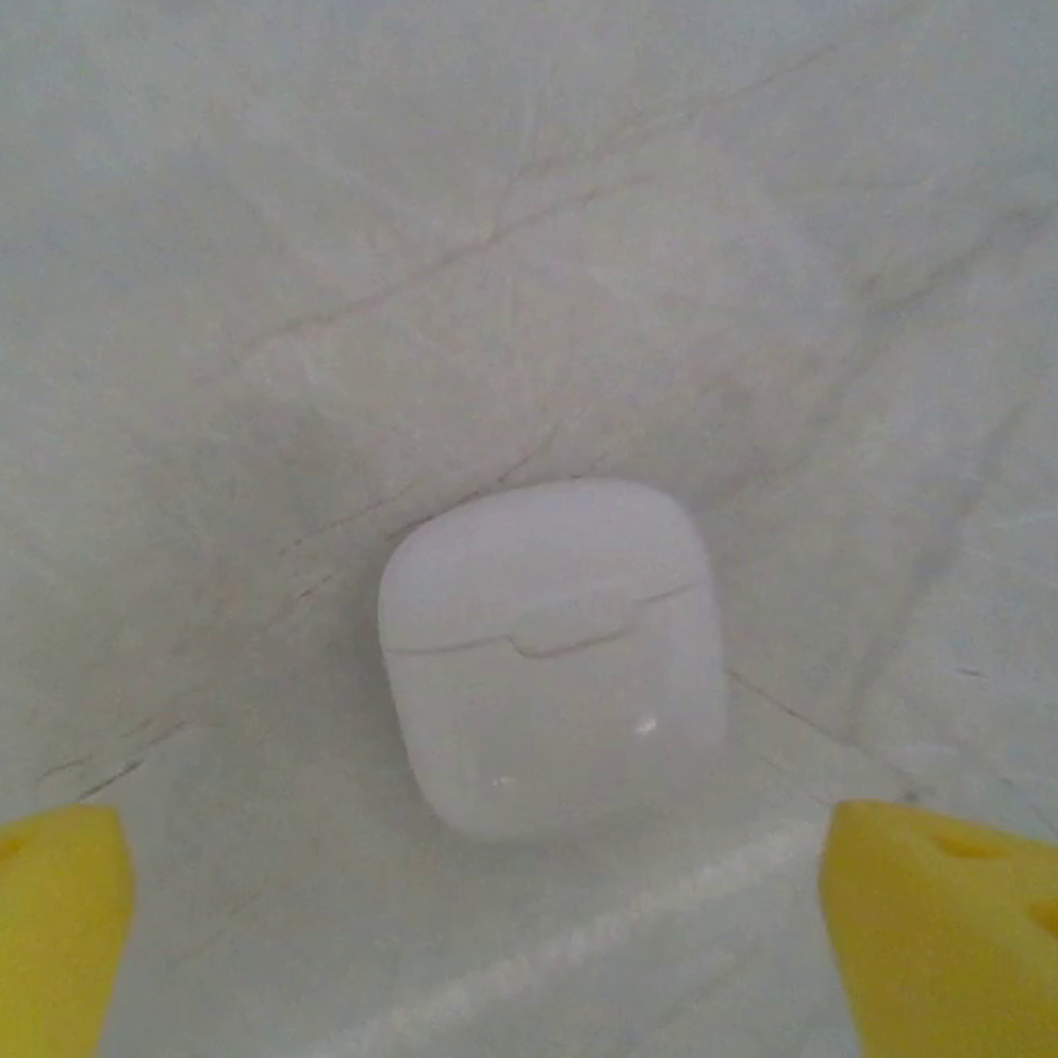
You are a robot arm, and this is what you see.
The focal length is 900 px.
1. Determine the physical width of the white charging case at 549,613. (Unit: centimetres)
about 4.5 cm
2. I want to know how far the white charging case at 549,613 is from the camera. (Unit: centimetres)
about 11.6 cm
